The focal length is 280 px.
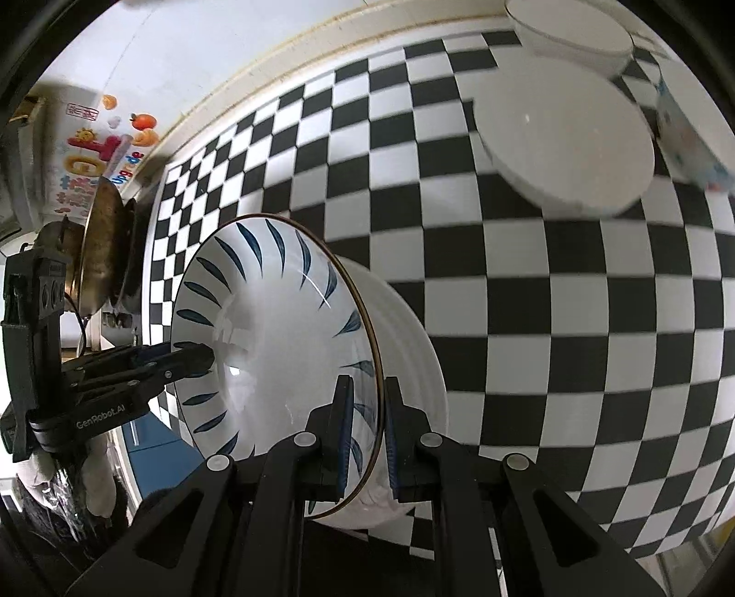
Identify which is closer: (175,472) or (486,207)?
(486,207)

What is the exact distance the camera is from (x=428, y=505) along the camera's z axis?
186mm

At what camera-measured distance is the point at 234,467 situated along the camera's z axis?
0.212 feet

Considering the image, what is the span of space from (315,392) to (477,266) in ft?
0.425

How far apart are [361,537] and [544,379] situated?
22.1 centimetres

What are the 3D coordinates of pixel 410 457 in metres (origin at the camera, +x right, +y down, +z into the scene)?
(0.013, 0.041, 0.072)

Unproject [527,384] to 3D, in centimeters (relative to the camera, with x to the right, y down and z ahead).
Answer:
(10.5, 4.7, 16.0)

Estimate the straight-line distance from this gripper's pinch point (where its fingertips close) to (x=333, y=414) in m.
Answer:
0.042

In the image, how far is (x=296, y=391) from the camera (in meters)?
0.158

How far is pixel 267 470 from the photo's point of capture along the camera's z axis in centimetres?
6.2

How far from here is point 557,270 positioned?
0.152 meters

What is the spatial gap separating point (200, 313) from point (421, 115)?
0.784 ft

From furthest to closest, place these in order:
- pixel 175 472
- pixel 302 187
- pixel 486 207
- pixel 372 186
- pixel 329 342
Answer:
pixel 175 472
pixel 302 187
pixel 372 186
pixel 486 207
pixel 329 342

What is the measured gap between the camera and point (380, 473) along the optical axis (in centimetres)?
16.6

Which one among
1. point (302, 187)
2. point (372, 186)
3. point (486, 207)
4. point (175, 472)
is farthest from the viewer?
point (175, 472)

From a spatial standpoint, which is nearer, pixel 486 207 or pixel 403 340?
pixel 403 340

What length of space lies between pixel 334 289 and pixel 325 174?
150 millimetres

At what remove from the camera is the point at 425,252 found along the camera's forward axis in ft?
0.636

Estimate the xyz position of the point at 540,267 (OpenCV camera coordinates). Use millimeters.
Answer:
(113, -29, 157)

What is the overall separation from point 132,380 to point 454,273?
9.05 inches

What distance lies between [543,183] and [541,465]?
18.1 centimetres

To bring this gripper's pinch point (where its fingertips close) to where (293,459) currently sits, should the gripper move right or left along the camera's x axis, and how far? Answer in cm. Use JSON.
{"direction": "left", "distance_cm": 2.1}

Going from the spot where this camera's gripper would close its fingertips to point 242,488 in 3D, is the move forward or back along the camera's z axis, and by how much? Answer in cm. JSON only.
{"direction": "back", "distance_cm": 6.8}

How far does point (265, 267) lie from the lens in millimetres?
162

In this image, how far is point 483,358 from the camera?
0.573ft

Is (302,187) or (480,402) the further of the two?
(302,187)

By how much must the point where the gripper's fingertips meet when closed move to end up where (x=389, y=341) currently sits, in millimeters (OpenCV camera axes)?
(11, -21, 25)
